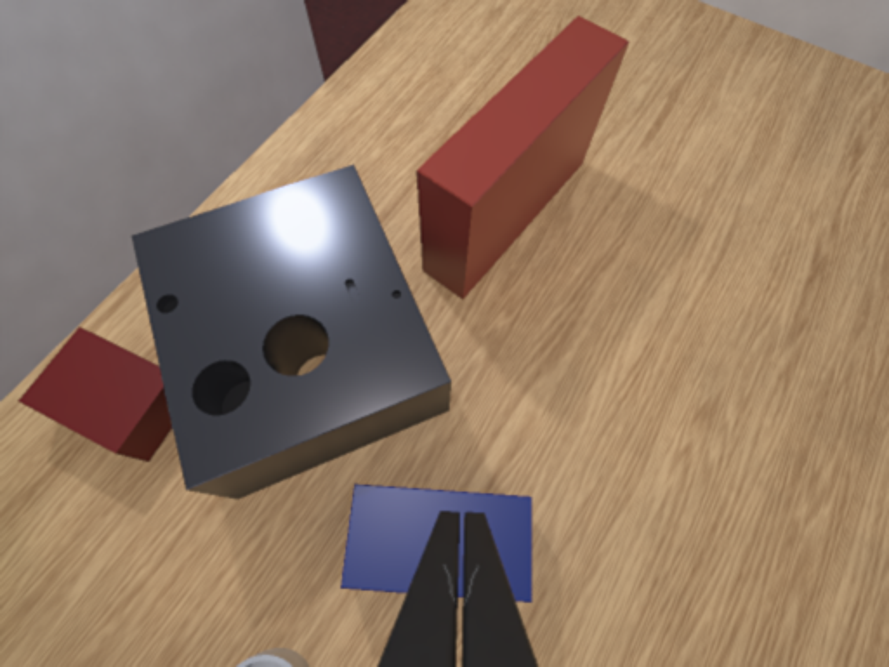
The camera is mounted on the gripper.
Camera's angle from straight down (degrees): 23 deg
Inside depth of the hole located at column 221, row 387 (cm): 4.0 centimetres
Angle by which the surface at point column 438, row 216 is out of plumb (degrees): 0 deg
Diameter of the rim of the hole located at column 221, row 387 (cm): 3.2 centimetres
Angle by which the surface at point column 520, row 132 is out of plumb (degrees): 90 deg
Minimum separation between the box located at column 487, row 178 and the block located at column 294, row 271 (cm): 2.4 centimetres
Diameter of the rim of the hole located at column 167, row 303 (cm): 1.3 centimetres
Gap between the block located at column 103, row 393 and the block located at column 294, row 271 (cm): 0.7 centimetres
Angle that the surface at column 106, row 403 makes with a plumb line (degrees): 90 deg
